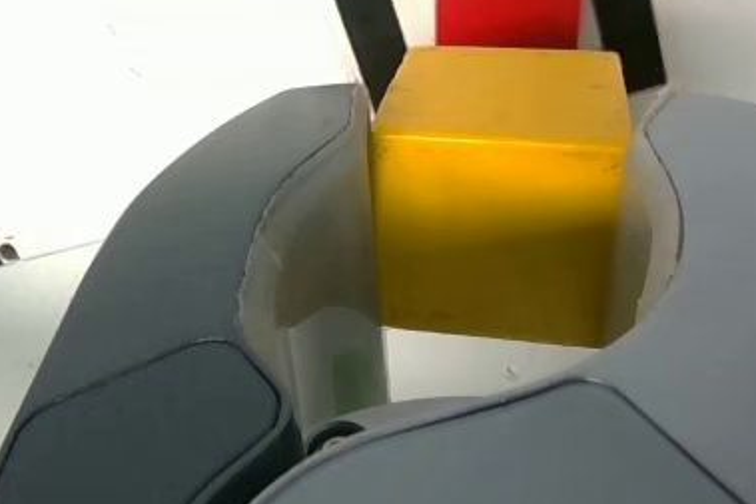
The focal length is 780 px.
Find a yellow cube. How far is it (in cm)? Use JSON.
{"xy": [497, 144], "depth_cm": 11.4}
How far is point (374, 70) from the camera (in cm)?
26.8
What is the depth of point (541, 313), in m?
0.123
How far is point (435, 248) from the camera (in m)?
0.122
